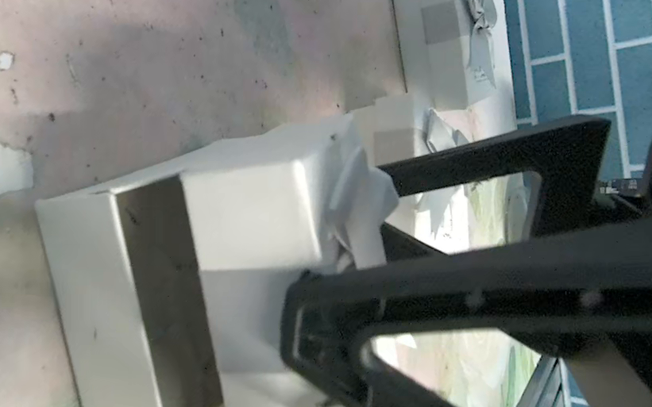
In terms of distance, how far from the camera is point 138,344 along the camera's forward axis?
0.115 metres

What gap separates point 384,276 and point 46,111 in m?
0.088

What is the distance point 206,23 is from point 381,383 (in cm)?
12.5

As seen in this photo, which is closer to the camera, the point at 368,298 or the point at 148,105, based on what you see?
the point at 368,298

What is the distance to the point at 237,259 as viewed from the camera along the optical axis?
10.3 cm

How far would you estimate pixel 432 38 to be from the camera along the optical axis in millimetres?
322

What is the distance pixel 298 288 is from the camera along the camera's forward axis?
0.326ft

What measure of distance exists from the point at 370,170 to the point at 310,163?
39 mm

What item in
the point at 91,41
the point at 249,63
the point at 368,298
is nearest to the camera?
the point at 368,298

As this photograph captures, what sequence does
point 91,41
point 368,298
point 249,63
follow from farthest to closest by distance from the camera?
point 249,63 → point 91,41 → point 368,298

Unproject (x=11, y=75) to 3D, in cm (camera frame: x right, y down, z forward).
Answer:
(-7.4, -2.8, 11.3)

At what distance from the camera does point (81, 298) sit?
0.393 ft

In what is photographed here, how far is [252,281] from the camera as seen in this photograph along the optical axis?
104mm

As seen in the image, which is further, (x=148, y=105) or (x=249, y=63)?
(x=249, y=63)

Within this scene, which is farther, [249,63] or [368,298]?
[249,63]

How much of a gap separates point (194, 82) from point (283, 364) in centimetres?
9.9

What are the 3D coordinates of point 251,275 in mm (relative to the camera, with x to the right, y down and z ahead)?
(-15, 13, 104)

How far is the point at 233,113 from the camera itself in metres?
0.188

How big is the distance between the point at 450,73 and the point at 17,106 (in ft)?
0.850

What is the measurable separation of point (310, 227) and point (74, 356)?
2.80 inches

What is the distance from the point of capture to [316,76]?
24.1cm

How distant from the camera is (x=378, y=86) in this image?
0.302 metres

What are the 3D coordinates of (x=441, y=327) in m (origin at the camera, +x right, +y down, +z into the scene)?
(0.017, 0.018, 0.095)
